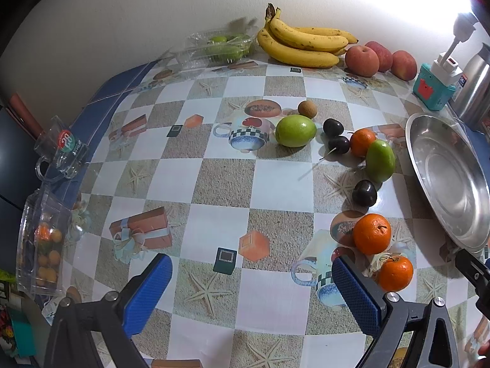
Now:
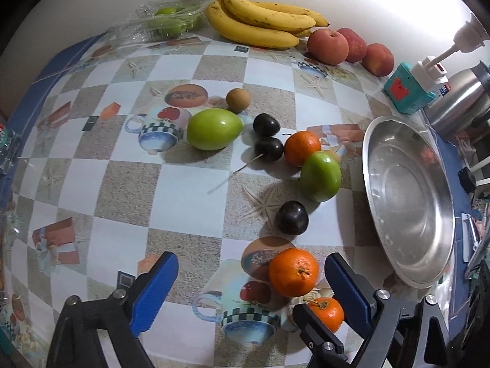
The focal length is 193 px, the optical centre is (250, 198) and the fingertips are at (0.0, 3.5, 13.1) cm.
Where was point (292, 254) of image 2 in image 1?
[371, 216]
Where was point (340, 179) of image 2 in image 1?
[394, 164]
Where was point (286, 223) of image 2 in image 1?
[361, 196]
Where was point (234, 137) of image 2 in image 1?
[312, 136]
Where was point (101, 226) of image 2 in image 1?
[199, 211]
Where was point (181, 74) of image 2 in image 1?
[253, 91]
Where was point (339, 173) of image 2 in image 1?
[393, 158]
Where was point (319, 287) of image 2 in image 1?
[390, 252]
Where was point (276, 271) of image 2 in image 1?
[360, 230]
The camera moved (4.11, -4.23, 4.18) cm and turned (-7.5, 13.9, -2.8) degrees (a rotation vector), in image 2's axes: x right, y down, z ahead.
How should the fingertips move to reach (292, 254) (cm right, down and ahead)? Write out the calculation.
In image 1: (371, 216)
Lens distortion: significant, but it mostly cancels in the depth
With the camera's turn undone = (371, 216) rotated by (7.5, -13.9, 2.8) degrees = (313, 194)
Parallax in y = 194 - 254 = -60 px
Pixels from centre = 194 - 198 = -4 px
Depth = (focal length * move down - pixels from centre * move ahead) / parallax = (193 * (-4.23) - (-4) * 4.18) / (-60) = (-816.39 - (-16.72)) / (-60) = -799.67 / (-60) = 13.3 cm
Right of the camera: about 3.1 cm
Down from the camera: about 4.1 cm
From the fingertips = (right, down, depth) - fingertips = (3.1, 4.1, 13.3) - (0.0, 3.5, 13.1) = (3.1, 0.6, 0.2) cm
Would closing now pinch that exact spot? maybe
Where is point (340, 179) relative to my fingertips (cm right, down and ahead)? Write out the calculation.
In image 1: (394, 164)
Lens distortion: too large to triangulate
Depth: about 14.8 cm
Right of the camera: about 7.5 cm
Down from the camera: about -1.6 cm
From the fingertips = (right, down, depth) - fingertips = (7.5, -1.6, 14.8) - (0.0, 3.5, 13.1) = (7.5, -5.1, 1.7) cm
Would closing now pinch that exact spot? no
